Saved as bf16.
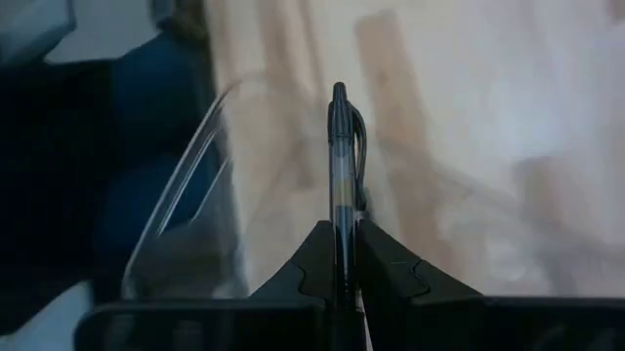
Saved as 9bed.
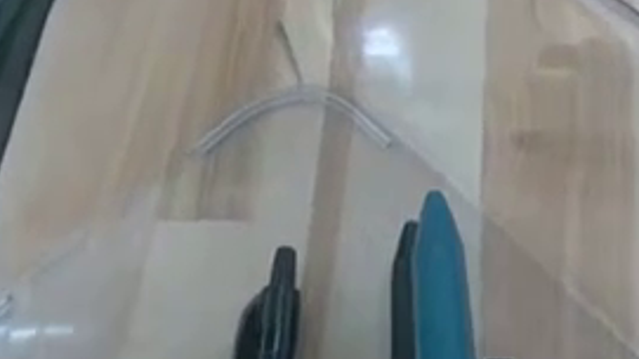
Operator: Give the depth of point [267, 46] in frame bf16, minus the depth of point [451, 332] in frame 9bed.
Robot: 195 mm.
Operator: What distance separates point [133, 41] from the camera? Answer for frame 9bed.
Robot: Roughly 243 mm.
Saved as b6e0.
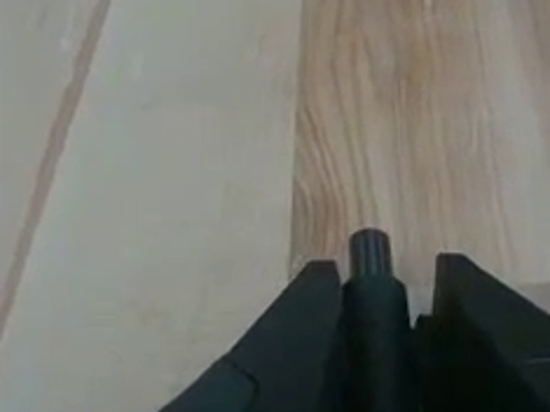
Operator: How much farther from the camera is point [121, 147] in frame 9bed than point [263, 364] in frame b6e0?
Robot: 150 mm.
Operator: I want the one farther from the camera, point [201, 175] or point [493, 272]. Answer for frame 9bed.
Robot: Point [201, 175].
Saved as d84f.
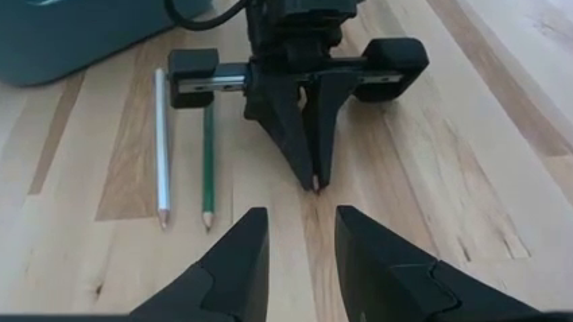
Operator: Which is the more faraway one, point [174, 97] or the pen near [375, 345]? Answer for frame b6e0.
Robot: Point [174, 97].
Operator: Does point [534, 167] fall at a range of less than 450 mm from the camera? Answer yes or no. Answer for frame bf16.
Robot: Yes.
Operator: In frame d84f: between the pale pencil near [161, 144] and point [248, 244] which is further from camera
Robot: The pale pencil near [161, 144].
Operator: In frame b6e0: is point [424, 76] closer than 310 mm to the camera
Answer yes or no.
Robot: Yes.
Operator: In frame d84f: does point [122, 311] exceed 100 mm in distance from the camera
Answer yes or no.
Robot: Yes.
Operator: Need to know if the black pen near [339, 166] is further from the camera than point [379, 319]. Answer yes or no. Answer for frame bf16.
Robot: Yes.
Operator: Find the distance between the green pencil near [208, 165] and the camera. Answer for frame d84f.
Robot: Roughly 311 mm.
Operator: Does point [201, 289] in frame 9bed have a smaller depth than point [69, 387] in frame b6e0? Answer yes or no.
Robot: No.
